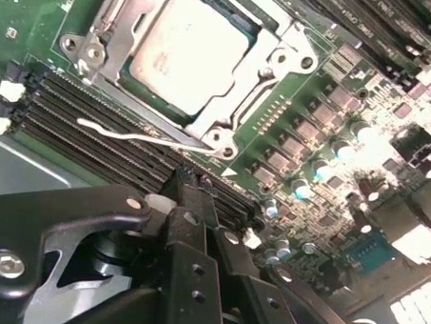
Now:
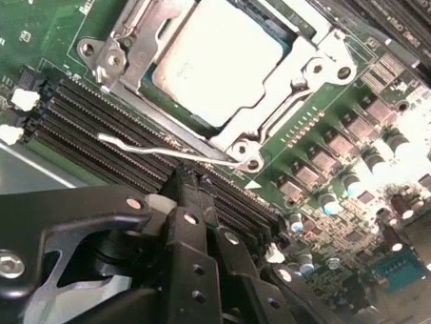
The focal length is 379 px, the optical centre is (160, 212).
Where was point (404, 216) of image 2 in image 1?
[370, 198]
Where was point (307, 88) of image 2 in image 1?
[273, 77]
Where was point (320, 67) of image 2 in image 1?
[283, 57]
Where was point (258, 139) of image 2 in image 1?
[231, 127]
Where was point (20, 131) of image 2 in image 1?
[7, 122]
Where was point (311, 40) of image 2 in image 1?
[274, 32]
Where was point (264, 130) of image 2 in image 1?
[236, 117]
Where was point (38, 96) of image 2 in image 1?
[24, 88]
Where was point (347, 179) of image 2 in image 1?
[316, 164]
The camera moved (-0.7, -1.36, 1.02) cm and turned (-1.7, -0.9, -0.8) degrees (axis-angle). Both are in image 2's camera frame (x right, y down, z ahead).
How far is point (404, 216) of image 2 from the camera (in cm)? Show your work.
In image 1: (370, 198)
Lens distortion: small
With the camera's turn undone = (370, 198) rotated by (1.7, 0.9, 0.8) degrees = (378, 190)
Shift in x = 378 - 404 = -26 px
Pixels from centre = 378 - 160 = 218 px
Depth = (focal length * move right - pixels from centre * move ahead) / shift = (379 * (-0.7) - 218 * 1.02) / (-26) = (-265.3 - 222.36) / (-26) = -487.66 / (-26) = 18.8 cm
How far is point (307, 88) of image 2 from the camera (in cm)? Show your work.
In image 1: (273, 77)
Lens distortion: small
With the camera's turn undone = (273, 77) rotated by (1.7, 0.9, 0.8) degrees = (283, 65)
Shift in x = 283 - 307 = -24 px
Pixels from centre = 283 - 160 = 123 px
Depth = (focal length * move right - pixels from centre * move ahead) / shift = (379 * (-0.7) - 123 * 1.02) / (-24) = (-265.3 - 125.46) / (-24) = -390.76 / (-24) = 16.3 cm
